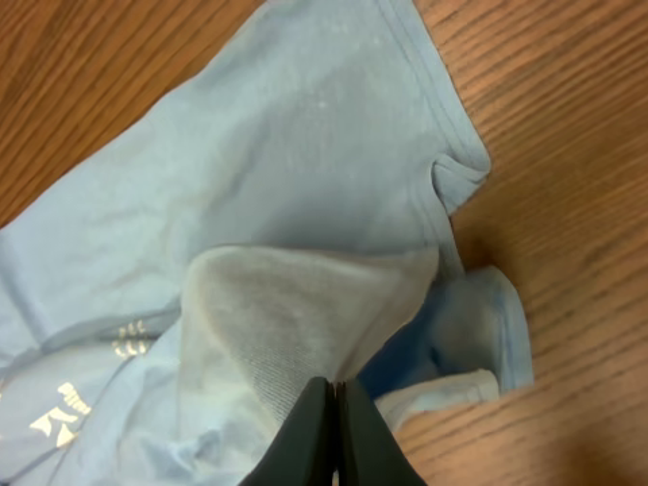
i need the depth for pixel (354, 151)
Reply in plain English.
The range from the camera to pixel (354, 151) is 23.4cm.
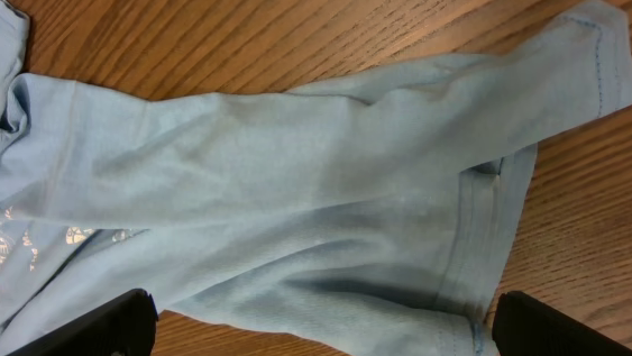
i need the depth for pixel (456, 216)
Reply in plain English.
The range from the camera to pixel (456, 216) is 18.5cm.
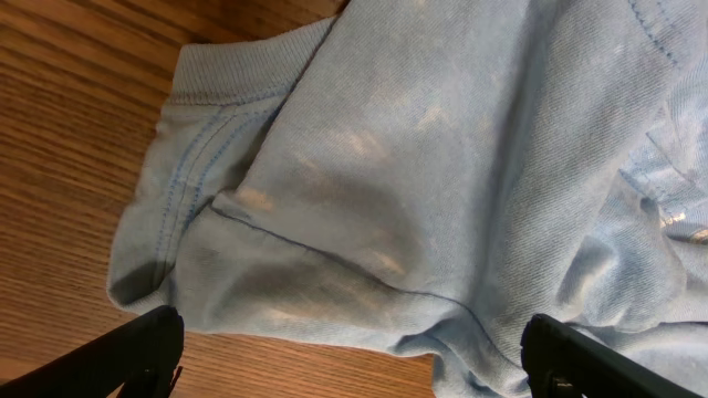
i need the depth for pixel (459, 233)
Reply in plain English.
The range from the camera to pixel (459, 233) is 14.8cm.
